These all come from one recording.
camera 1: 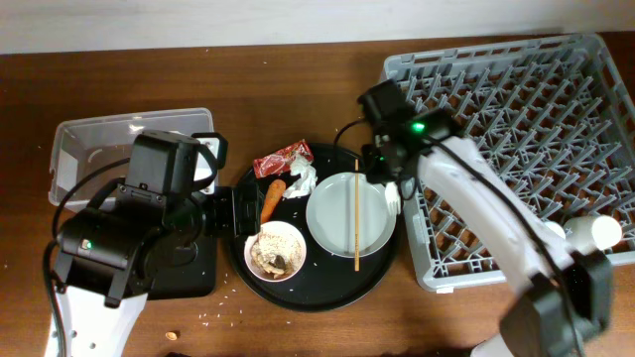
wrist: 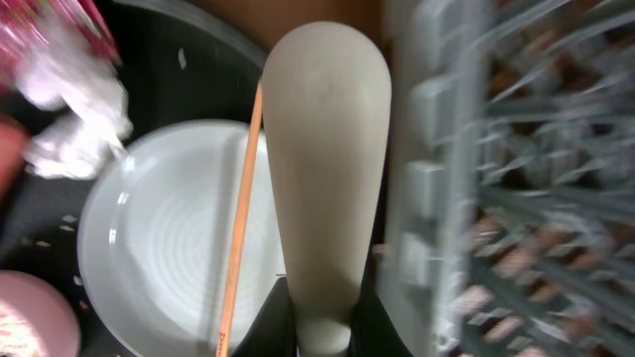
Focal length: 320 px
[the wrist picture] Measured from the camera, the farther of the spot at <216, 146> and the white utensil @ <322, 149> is the spot at <216, 146>.
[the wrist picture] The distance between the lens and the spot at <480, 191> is 8.9 in.
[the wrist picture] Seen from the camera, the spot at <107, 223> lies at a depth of 9.1 in.
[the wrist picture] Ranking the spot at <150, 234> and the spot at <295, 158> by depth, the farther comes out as the spot at <150, 234>.
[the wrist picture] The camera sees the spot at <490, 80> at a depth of 8.5 in.
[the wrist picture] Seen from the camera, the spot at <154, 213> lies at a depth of 9.3 in.
